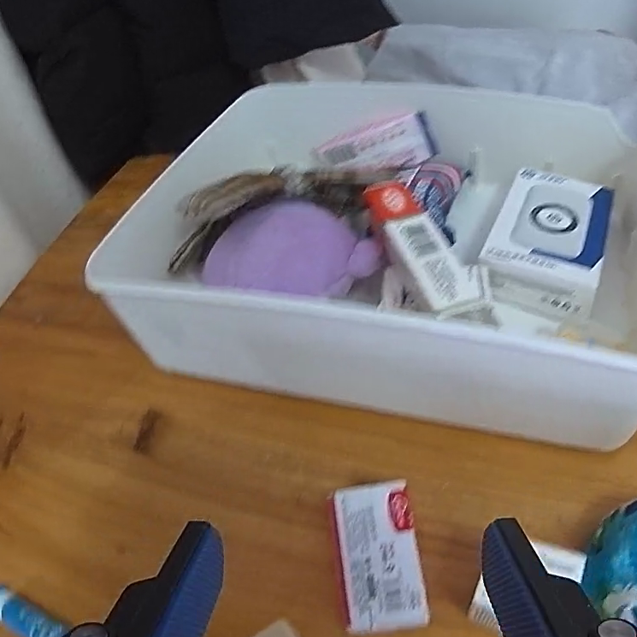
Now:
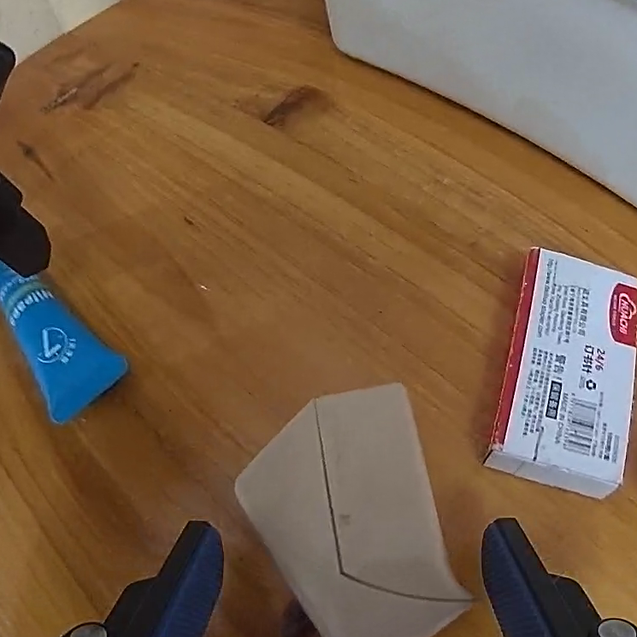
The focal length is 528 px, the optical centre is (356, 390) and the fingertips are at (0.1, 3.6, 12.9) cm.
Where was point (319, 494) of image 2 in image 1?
out of view
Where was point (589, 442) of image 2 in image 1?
[400, 602]
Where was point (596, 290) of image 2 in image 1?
[377, 504]
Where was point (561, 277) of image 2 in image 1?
[352, 507]
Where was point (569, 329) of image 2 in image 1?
[367, 539]
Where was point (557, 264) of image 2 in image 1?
[347, 499]
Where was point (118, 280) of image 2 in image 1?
[99, 603]
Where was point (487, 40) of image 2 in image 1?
[252, 352]
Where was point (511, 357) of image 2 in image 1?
[339, 572]
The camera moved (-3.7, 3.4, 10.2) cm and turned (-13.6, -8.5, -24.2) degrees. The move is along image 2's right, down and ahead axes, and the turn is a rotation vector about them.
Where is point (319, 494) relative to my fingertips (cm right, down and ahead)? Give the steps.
Same point in image 1: out of view, so can't triangulate
Estimated depth ≈ 11.5 cm
Right of the camera = (x - centre x) · depth / focal length = (319 - 356) · 11.5 / 528 = -0.8 cm
Down from the camera = (y - centre y) · depth / focal length = (494 - 390) · 11.5 / 528 = 2.3 cm
From the fingertips = (right, down, depth) - fingertips = (-0.8, 2.3, 11.5) - (0.1, 3.6, 12.9) = (-0.9, -1.3, -1.4) cm
Between the fingers? maybe
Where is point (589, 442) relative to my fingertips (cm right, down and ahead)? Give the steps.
Same point in image 1: (400, 602)
Lens distortion: too large to triangulate
Estimated depth ≈ 12.7 cm
Right of the camera ≈ 6.1 cm
Down from the camera ≈ 1.4 cm
From the fingertips = (right, down, depth) - fingertips = (6.1, 1.4, 12.7) - (0.1, 3.6, 12.9) = (6.0, -2.2, -0.2) cm
Between the fingers? no
